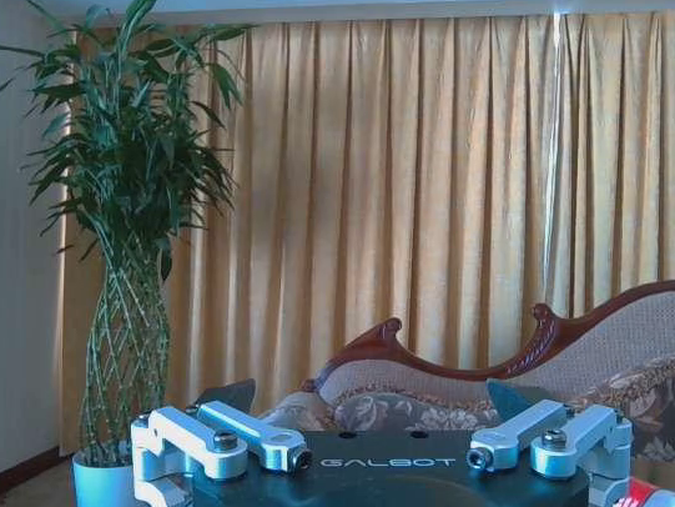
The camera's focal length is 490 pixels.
Please verify whether the lens is less than 10 ft from the spot at (406,69). -> yes
Please verify whether the lens is less than 6.7 ft from the spot at (282,24). -> no
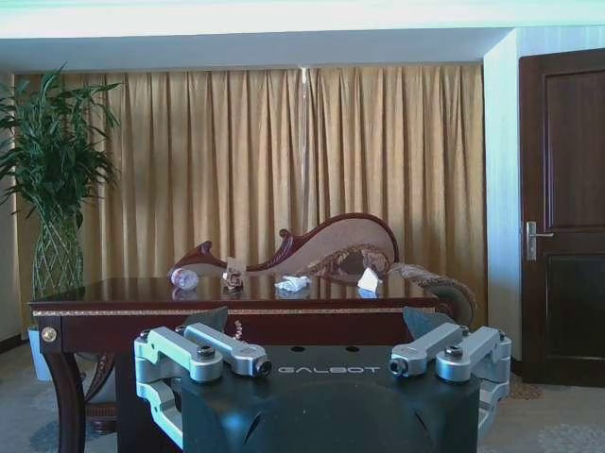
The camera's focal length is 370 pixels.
Please verify whether the lens is less than 30 ft from the spot at (141,77). -> yes
Please verify whether the lens is less than 5 ft from the spot at (319,131). -> no
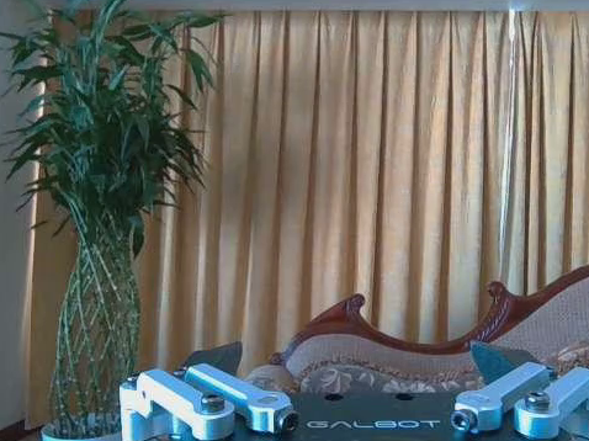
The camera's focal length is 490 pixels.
Please verify whether the lens is less than 20 ft from the spot at (31,315). -> yes
Please verify whether the lens is less than 5 ft from the spot at (311,136). -> no
